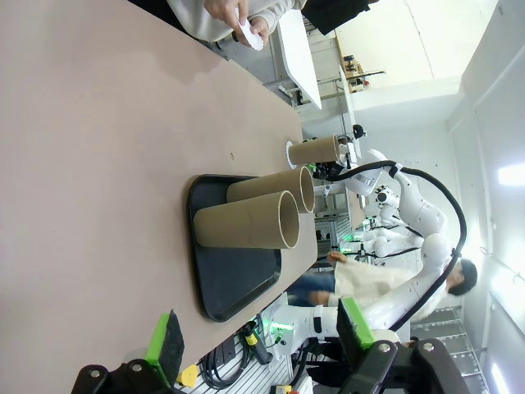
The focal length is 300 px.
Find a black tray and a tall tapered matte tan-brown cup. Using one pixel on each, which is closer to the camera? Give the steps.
Black tray: pixel (234, 277), depth: about 57.3 cm
Tall tapered matte tan-brown cup: pixel (263, 222), depth: about 41.0 cm
Compare the depths: 41.0 < 57.3
Closer to the camera: tall tapered matte tan-brown cup
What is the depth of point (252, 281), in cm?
64.0
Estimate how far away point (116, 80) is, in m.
0.354
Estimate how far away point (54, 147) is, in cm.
26.7
